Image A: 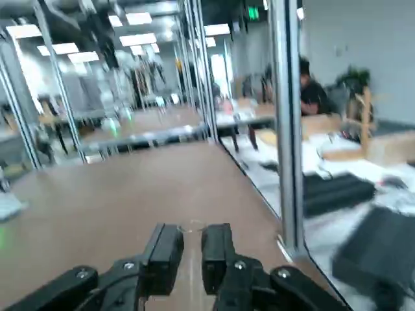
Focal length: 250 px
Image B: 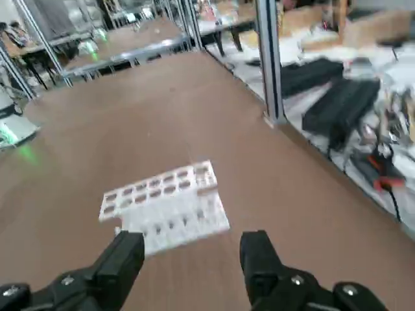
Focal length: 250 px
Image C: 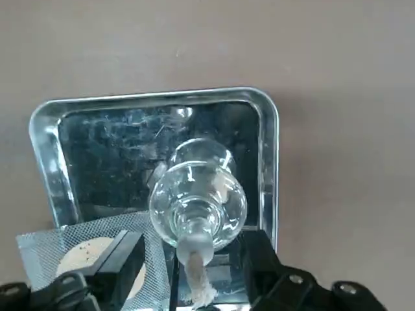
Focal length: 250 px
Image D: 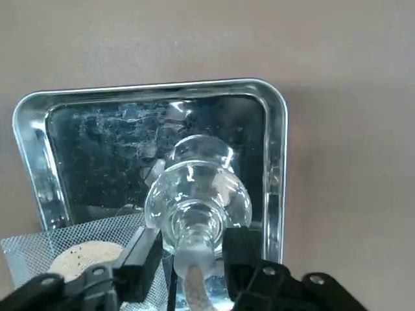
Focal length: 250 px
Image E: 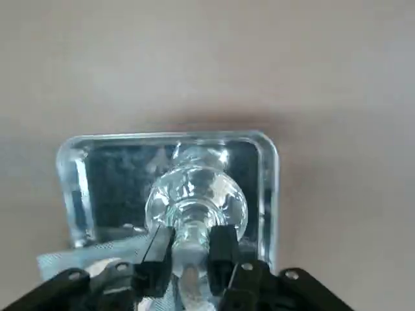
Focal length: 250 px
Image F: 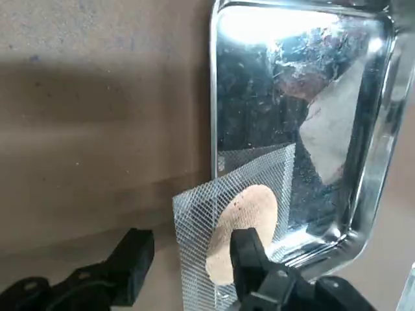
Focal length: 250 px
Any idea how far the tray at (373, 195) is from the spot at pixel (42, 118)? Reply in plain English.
Best guess: 306 mm.

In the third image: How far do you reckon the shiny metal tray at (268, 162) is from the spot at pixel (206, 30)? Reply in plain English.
~122 mm

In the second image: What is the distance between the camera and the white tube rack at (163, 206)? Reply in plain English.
That's 466 mm.

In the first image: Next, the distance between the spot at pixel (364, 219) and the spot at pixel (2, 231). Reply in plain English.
approx 1138 mm

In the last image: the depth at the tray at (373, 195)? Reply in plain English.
271 mm.

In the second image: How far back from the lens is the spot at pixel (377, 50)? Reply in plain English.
Somewhere near 1017 mm.

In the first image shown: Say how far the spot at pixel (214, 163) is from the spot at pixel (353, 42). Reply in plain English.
They're about 4269 mm apart.

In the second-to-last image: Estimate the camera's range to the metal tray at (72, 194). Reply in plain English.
It's 244 mm away.

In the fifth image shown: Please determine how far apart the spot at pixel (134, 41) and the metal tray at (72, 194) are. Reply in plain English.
~158 mm

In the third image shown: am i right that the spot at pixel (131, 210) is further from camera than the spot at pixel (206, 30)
yes

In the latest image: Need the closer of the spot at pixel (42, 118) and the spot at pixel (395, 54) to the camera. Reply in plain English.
The spot at pixel (42, 118) is nearer the lens.

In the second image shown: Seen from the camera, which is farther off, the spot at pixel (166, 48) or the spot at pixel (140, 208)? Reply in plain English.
The spot at pixel (166, 48) is further.

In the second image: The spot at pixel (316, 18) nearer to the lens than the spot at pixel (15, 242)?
no

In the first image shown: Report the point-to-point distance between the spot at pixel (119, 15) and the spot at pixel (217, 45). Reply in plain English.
Roughly 5142 mm in a straight line.

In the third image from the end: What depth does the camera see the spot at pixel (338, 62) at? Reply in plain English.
It's roughly 191 mm from the lens.

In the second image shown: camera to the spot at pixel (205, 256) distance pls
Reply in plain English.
443 mm or so.

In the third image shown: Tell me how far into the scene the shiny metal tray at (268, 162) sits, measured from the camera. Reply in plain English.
The shiny metal tray at (268, 162) sits about 223 mm away.

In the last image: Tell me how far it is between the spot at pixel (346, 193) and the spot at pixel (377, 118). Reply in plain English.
Close to 84 mm.

